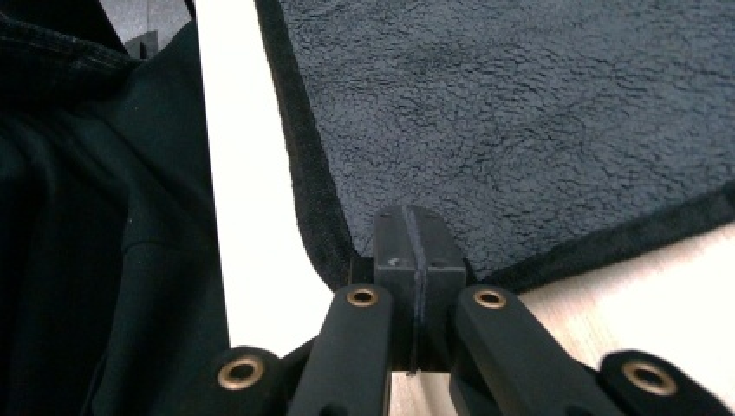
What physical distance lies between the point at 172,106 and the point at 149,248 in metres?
0.112

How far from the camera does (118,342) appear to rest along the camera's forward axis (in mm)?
186

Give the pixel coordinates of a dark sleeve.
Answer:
(96,215)

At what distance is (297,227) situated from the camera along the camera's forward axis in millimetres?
107

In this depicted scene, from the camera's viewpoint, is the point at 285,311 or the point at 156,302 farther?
the point at 156,302

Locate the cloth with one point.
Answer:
(520, 104)

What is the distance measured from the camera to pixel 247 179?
0.139m

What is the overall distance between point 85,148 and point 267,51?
6.43 inches

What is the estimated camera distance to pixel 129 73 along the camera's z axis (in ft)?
0.962

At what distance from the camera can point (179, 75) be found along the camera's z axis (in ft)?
0.895

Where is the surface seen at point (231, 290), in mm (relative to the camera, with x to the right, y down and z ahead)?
(-44, 27, 122)

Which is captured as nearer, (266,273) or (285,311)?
(285,311)

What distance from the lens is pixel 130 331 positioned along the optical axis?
0.613 feet

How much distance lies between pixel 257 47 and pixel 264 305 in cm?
11.3

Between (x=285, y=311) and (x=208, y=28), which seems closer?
(x=285, y=311)

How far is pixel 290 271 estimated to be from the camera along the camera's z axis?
0.330 ft

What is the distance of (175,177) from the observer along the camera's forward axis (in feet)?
0.778

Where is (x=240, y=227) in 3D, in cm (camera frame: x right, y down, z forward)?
(-4.4, 0.7, 13.1)

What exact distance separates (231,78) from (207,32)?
0.035 metres
